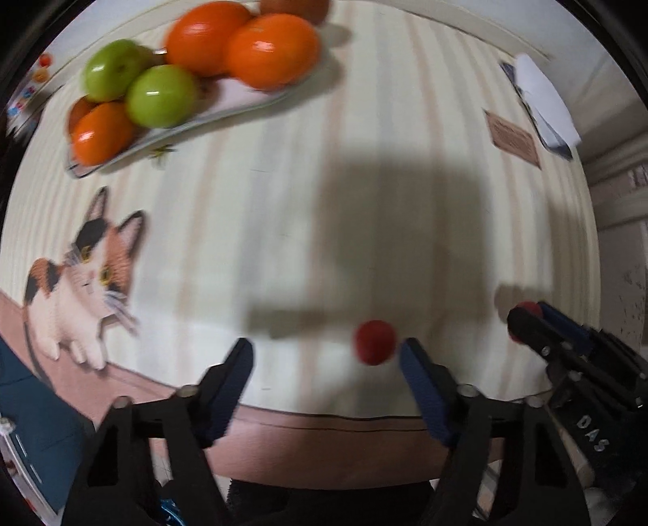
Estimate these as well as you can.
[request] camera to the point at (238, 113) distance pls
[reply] The camera is 167 millimetres from the point at (238, 113).
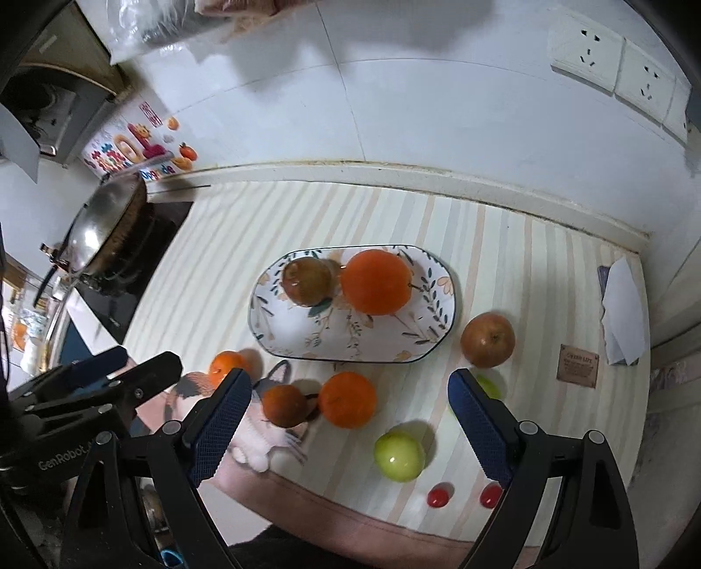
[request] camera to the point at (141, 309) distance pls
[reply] The camera is 481 millimetres from the point at (141, 309).
